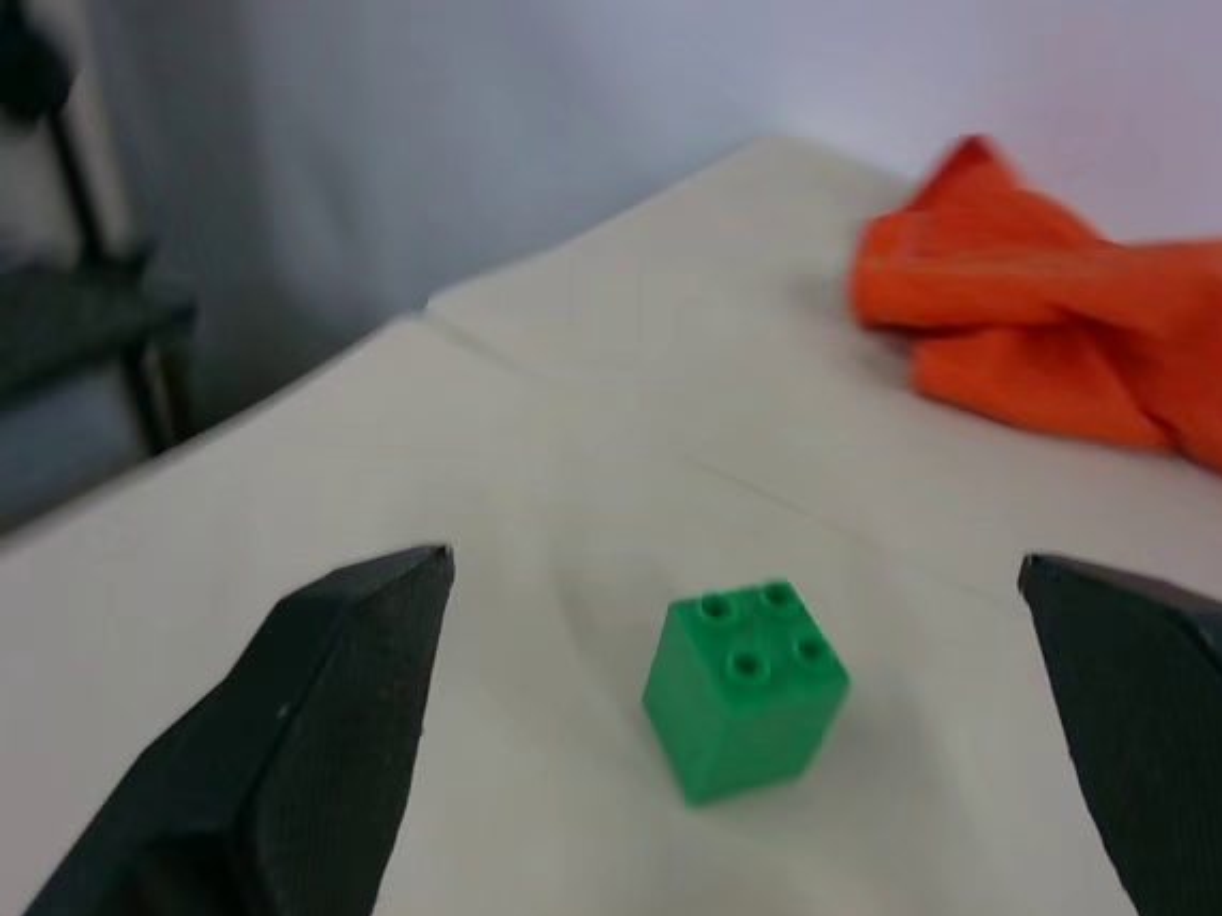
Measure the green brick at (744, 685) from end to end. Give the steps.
Physical size ≈ 4.4 cm
Edges: (718, 594), (771, 781)
Apparent size = √((771 - 718)² + (781 - 594)²) = 194 px
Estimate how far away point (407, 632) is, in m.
0.086
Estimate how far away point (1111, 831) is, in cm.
8.1
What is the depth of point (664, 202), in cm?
45.1
